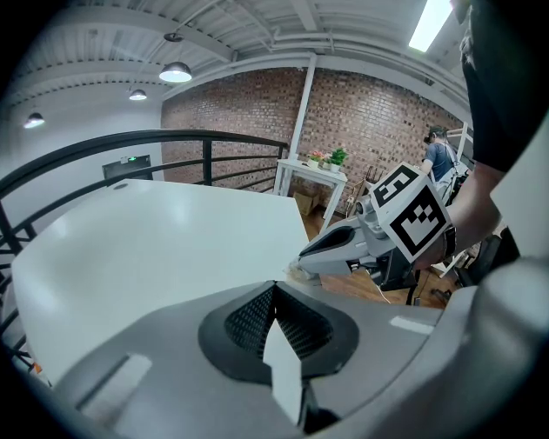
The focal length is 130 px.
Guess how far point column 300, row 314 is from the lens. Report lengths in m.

0.072

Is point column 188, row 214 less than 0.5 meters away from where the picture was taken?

Yep.

